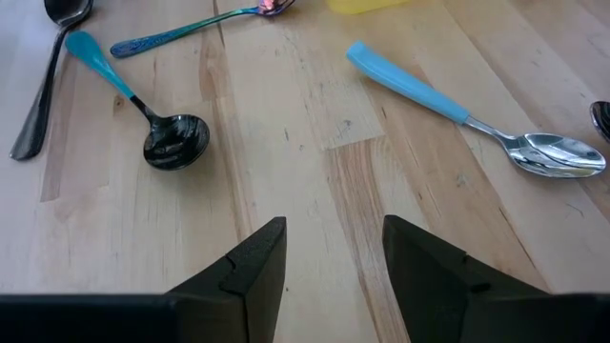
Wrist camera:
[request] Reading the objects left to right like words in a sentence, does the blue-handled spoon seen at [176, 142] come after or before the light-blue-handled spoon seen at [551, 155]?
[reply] before
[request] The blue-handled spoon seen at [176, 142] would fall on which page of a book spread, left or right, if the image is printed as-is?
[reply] left
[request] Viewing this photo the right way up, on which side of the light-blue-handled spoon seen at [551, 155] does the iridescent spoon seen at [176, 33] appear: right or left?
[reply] left
